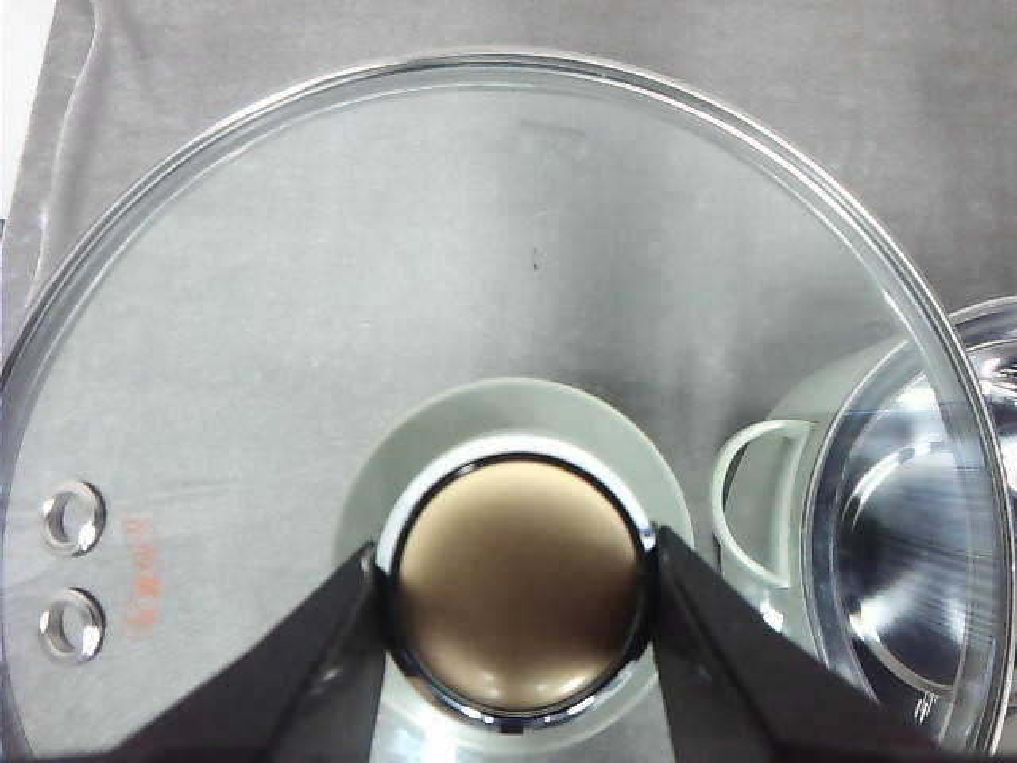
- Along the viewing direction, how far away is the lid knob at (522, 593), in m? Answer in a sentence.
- Relative to the camera, the lid knob at (522, 593) sits at a depth of 0.110 m.
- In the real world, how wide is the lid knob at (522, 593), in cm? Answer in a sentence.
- Edge to edge, the lid knob at (522, 593) spans 4.2 cm.
